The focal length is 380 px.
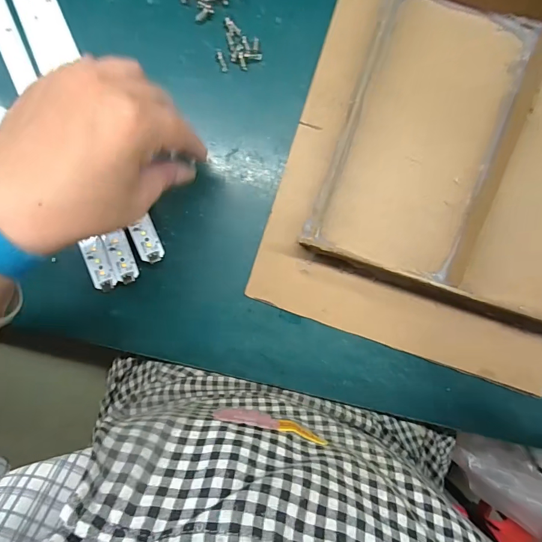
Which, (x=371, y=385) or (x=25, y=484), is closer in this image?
(x=25, y=484)

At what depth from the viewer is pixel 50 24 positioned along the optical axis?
0.316 meters

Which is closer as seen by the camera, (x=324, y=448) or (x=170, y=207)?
(x=324, y=448)

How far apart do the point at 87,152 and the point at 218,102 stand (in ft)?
0.501

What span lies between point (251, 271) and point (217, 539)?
20.0cm

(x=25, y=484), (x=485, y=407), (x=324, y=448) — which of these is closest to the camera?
(x=25, y=484)

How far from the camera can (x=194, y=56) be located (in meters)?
0.314

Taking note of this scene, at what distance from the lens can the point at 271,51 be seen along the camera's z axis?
1.030ft

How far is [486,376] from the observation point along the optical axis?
30.5 cm

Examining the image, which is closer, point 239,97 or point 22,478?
point 22,478

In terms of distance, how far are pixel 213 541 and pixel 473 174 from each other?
0.992 ft

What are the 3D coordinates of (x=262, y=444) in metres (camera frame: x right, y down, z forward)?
(-0.005, 0.097, 0.201)

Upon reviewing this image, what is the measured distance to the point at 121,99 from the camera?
0.642 ft

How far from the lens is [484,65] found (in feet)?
1.007

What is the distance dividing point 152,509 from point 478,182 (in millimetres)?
308

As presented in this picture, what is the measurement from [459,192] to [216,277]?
200 millimetres

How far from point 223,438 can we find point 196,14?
1.005ft

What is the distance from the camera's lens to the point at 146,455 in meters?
0.175

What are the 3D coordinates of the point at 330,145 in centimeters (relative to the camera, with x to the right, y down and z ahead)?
(4.5, -9.3, 31.0)

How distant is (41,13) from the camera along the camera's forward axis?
0.317 m

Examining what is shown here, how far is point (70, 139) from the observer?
0.186m

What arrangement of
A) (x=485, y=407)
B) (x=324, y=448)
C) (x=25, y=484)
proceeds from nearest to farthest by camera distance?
(x=25, y=484)
(x=324, y=448)
(x=485, y=407)

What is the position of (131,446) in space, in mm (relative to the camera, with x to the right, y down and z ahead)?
(-69, 87, 178)
